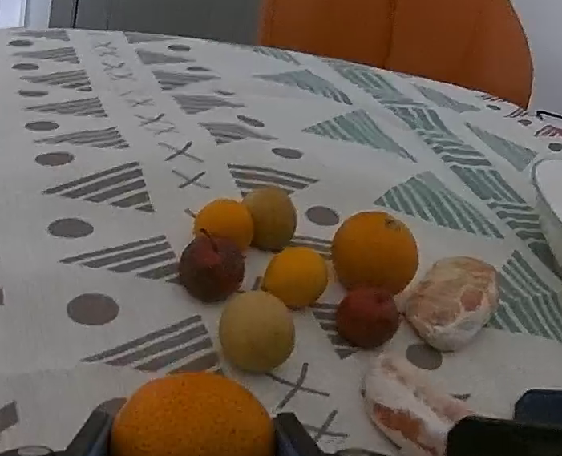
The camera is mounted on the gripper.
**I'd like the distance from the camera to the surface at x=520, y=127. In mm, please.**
From the lens, the surface at x=520, y=127 is about 557 mm away.

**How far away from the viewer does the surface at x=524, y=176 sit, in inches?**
The surface at x=524, y=176 lies at roughly 17.6 in from the camera.

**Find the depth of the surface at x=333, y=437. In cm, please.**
In this image, the depth of the surface at x=333, y=437 is roughly 18.8 cm.

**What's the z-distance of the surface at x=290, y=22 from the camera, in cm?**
The range from the camera to the surface at x=290, y=22 is 69.8 cm.

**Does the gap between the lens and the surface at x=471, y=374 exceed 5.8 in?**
Yes

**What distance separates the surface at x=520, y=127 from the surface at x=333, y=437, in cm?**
Between the surface at x=520, y=127 and the surface at x=333, y=437, the distance is 46.4 cm.

